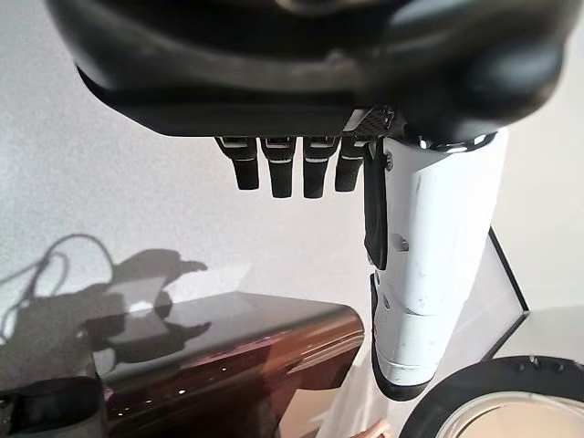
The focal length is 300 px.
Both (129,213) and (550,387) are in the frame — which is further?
(129,213)

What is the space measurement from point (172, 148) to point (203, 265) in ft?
0.86

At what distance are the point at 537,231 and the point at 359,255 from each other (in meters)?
0.96

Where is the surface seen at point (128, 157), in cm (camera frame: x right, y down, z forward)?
(-33.7, -11.2, 58.3)

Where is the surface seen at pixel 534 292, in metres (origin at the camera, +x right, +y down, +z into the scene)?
(1.117, 0.371, 1.410)

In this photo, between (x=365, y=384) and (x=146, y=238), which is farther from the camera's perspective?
(x=365, y=384)

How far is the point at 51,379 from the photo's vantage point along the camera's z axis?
0.42 metres

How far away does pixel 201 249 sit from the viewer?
61.2cm

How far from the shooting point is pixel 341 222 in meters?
0.89

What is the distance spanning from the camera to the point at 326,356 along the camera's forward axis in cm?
31.4

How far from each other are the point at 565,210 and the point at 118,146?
1.60 meters

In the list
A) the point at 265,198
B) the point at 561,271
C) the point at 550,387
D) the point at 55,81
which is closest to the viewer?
the point at 550,387

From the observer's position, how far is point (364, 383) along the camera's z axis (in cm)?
83.3

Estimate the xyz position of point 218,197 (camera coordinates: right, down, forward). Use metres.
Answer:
(-0.185, -0.039, 0.672)

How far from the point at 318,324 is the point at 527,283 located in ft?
5.04

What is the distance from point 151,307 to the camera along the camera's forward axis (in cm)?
52.7

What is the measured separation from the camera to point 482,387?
1.474 ft

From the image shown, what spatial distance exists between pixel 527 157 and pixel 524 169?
0.166 feet

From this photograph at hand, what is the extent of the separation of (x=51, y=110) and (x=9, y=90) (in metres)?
0.06

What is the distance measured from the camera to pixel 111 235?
524mm

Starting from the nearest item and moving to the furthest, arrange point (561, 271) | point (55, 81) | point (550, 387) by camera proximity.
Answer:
point (550, 387), point (55, 81), point (561, 271)

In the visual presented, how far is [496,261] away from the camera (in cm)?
140.3
